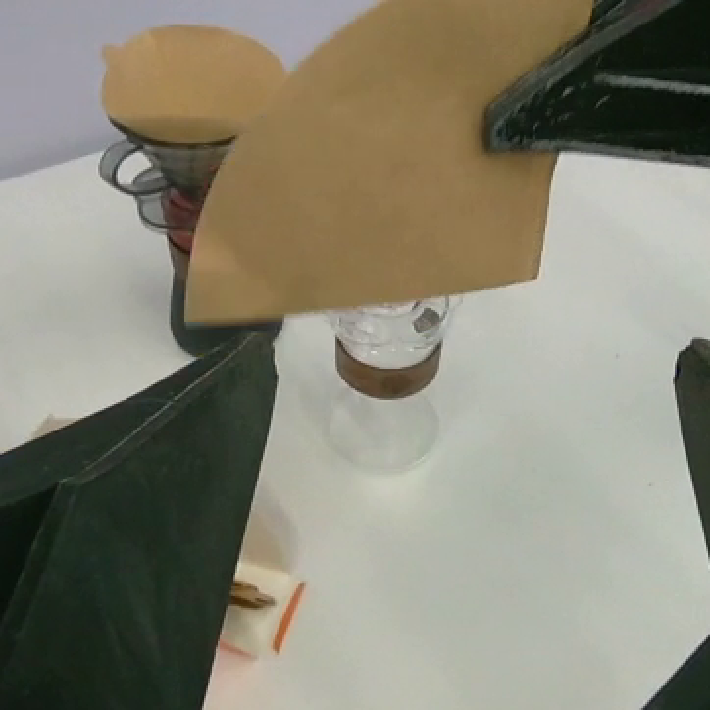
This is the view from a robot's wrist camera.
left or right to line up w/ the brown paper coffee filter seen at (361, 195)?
My answer: left.
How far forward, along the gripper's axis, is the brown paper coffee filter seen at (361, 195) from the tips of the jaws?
74 mm from the fingertips.
